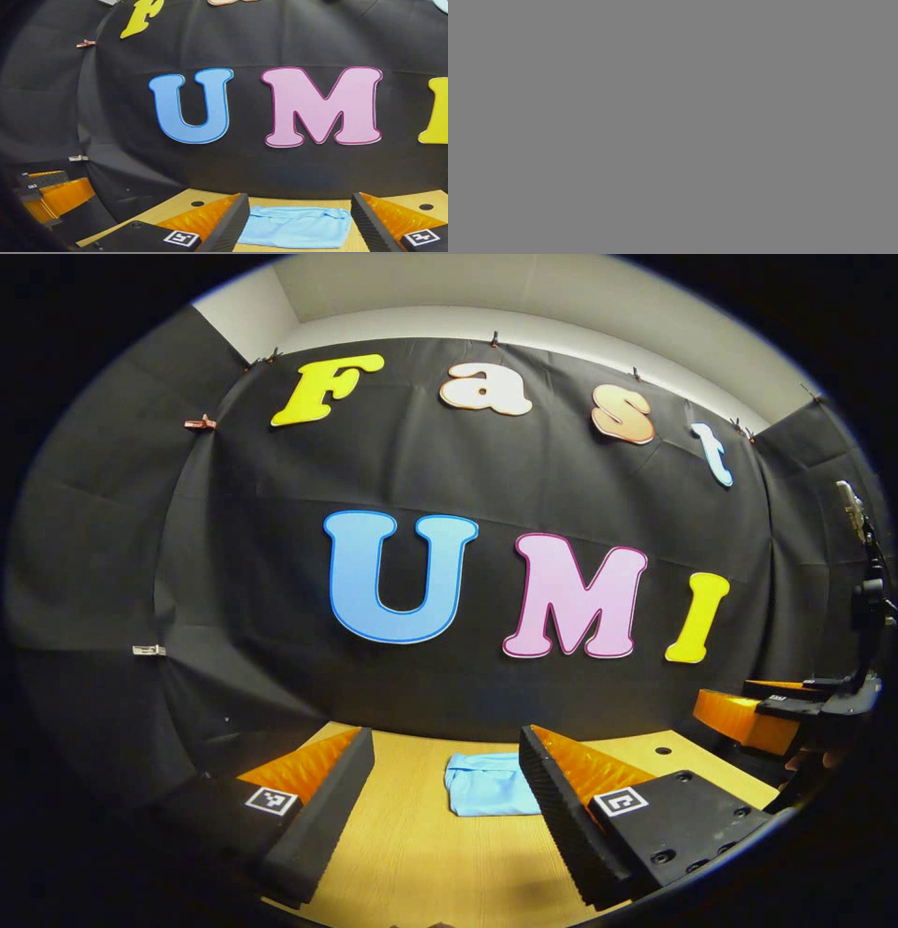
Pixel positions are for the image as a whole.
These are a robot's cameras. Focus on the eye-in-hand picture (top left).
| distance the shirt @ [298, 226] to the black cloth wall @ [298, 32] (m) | 0.685 |
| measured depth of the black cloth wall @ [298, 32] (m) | 0.472 |
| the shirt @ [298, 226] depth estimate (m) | 0.522 |
